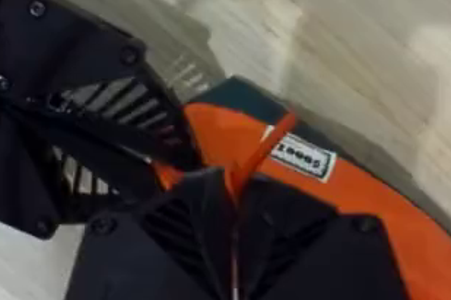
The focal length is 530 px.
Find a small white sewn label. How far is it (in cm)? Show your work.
Position in the image: (298, 153)
Edge pixels: (277, 144), (332, 169)
Size in pixels = √((332 − 277)² + (169 − 144)²) = 60 px
Physical size ≈ 2.8 cm
Depth = focal length × physical size ÷ size in pixels = 530 × 2.8 ÷ 60 = 24.7 cm
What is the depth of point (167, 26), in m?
0.30
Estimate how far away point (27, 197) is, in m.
0.20
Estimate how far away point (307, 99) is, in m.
0.30
